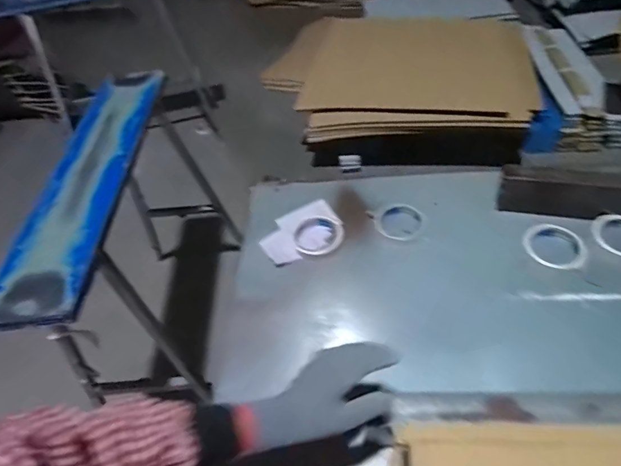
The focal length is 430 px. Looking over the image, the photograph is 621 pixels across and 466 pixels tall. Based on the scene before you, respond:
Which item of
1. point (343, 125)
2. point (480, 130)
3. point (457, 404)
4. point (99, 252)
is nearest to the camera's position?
point (457, 404)

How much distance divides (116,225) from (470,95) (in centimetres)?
158.6

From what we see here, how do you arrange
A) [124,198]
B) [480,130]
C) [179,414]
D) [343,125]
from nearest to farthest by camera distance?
[179,414], [124,198], [480,130], [343,125]

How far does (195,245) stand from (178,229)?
161 millimetres

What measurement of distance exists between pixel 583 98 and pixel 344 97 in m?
1.109

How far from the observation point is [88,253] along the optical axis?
0.854m

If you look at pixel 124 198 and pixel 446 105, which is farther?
pixel 446 105

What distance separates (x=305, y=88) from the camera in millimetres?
2227

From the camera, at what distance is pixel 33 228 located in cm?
91.7

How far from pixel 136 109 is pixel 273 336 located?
0.808 meters

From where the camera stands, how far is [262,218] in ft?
2.669

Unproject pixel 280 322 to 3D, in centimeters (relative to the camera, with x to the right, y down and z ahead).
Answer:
(-5.3, 15.8, 75.7)

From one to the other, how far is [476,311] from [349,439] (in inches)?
11.72

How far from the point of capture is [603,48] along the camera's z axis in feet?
7.506

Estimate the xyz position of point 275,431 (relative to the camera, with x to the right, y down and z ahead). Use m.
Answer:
(-0.034, 0.195, 0.422)

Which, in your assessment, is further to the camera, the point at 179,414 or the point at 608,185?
the point at 608,185

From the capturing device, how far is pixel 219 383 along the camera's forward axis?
2.360 ft

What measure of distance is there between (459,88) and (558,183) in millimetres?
1429

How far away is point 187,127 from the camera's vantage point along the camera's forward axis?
2.412 m

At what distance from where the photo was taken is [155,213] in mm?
1616

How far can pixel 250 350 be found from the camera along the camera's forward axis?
74.4 centimetres

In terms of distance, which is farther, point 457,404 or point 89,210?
point 89,210

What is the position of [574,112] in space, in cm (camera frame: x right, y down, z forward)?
(118.8, -54.3, 191.2)
